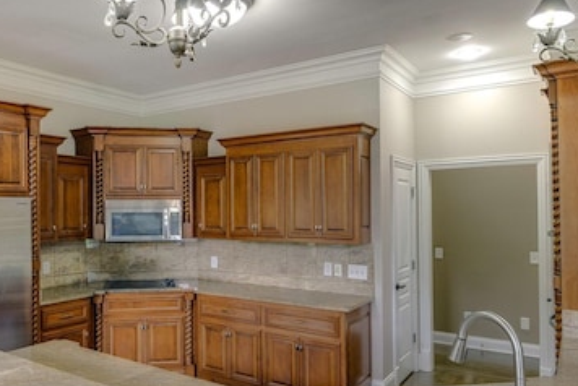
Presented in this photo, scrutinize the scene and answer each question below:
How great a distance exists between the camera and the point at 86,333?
4.38 m

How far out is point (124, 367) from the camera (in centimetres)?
217

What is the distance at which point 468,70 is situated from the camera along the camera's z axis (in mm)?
5112

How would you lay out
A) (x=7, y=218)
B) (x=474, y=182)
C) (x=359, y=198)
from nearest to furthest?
(x=7, y=218) → (x=359, y=198) → (x=474, y=182)

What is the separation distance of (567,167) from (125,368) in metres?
2.52

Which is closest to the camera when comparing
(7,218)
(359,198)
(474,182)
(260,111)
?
(7,218)

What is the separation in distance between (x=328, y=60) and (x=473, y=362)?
3718 millimetres

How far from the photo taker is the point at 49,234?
171 inches

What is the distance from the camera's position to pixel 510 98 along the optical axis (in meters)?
5.03

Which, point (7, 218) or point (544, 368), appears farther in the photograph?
point (544, 368)

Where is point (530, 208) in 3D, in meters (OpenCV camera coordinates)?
(2.67, 0.19, 6.40)

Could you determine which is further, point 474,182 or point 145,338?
point 474,182

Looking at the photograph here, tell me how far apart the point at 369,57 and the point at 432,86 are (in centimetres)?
103

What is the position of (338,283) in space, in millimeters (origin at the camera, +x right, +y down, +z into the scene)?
(416, 811, 4718)

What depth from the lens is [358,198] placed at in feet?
14.4

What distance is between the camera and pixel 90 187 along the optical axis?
4.87 m

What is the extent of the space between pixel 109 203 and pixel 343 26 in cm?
269

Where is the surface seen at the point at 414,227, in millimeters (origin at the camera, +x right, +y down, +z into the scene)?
(1205, 353, 5381)

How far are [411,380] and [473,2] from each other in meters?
3.45

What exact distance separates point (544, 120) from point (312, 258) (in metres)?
2.31

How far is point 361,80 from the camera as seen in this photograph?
4691 millimetres

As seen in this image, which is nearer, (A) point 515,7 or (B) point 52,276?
(A) point 515,7

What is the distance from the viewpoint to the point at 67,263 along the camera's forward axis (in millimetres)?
4884
